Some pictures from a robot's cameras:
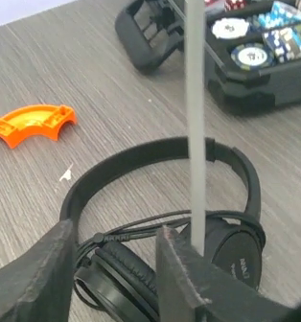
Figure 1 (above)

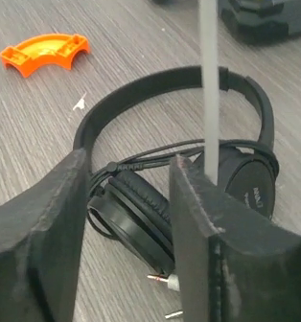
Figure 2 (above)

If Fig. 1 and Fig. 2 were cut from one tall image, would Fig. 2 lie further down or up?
down
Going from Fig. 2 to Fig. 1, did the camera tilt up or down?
up
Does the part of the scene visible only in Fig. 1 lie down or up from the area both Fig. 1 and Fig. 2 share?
up
